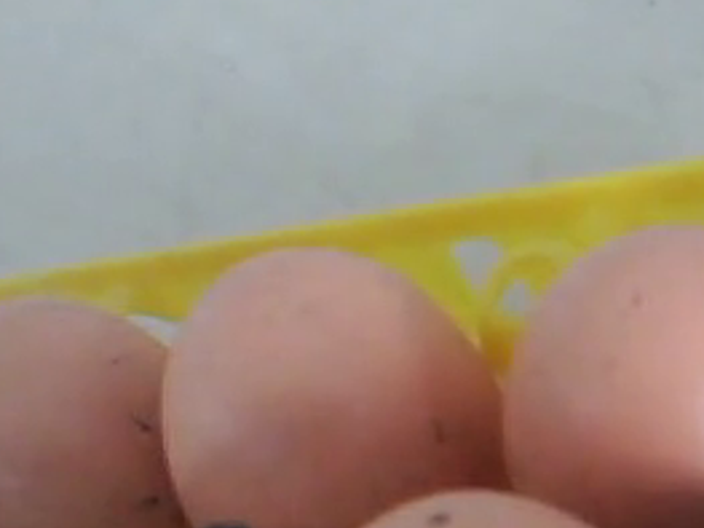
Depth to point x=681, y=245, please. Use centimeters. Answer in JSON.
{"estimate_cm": 13.9}
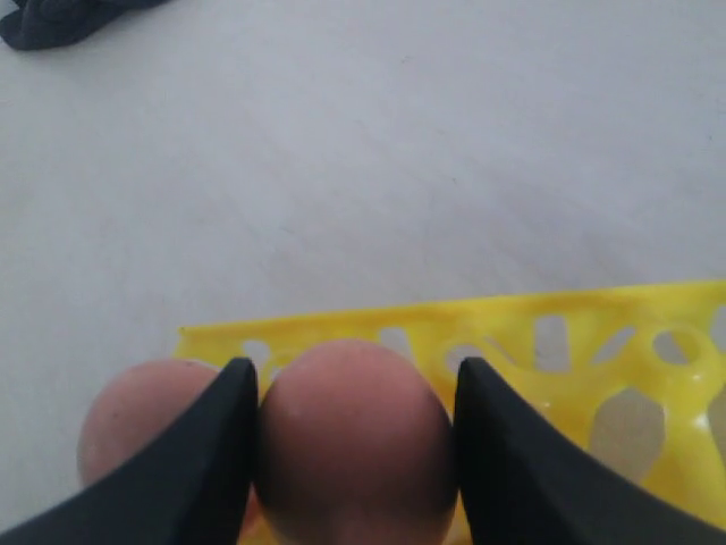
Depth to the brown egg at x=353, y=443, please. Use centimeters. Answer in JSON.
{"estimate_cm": 9.6}
